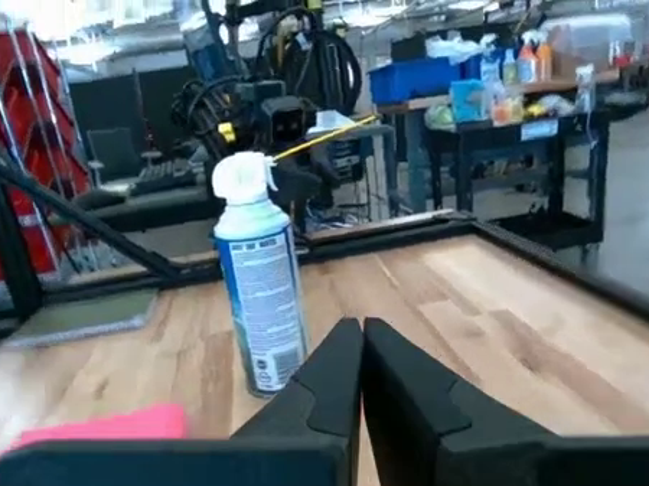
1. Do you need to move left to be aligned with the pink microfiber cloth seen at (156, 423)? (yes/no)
Yes.
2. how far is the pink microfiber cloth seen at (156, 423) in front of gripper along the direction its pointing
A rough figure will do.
Approximately 21 cm.
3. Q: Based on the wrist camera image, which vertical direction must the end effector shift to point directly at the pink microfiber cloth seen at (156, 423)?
Down.
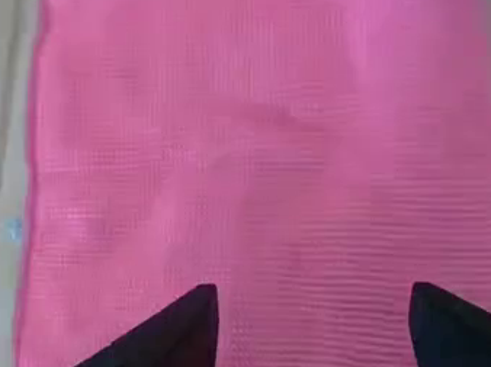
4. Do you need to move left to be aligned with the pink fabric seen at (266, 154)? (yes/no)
Yes.
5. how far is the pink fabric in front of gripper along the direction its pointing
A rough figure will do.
Approximately 6 cm.
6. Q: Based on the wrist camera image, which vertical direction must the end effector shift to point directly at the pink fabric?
Up.
